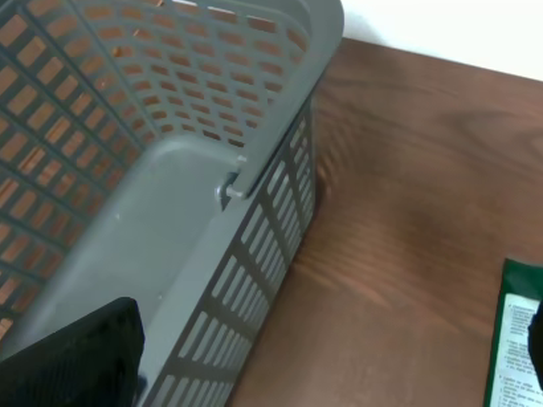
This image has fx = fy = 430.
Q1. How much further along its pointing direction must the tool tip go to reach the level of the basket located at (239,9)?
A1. Depth-wise, along the approach, the basket located at (239,9) lies in front of the fingers by 27.4 centimetres.

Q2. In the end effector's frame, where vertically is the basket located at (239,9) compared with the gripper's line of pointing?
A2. Measured in the wrist cam image, the basket located at (239,9)'s vertical distance from the end effector's aim line is 3.7 centimetres up.

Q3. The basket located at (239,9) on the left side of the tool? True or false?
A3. True

